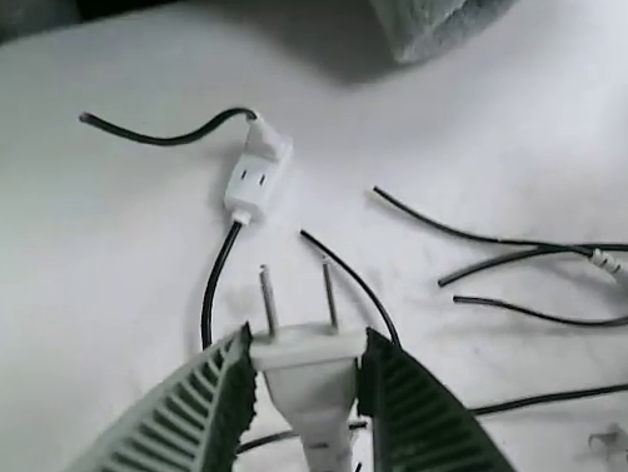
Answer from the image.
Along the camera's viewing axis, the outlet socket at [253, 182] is 31.8 cm out.
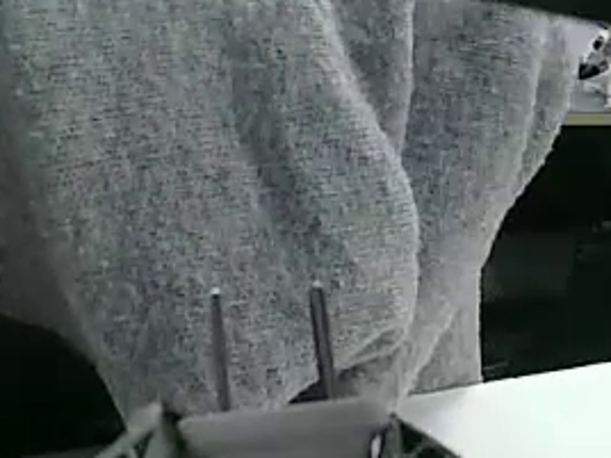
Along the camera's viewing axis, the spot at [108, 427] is 44.5 cm out.
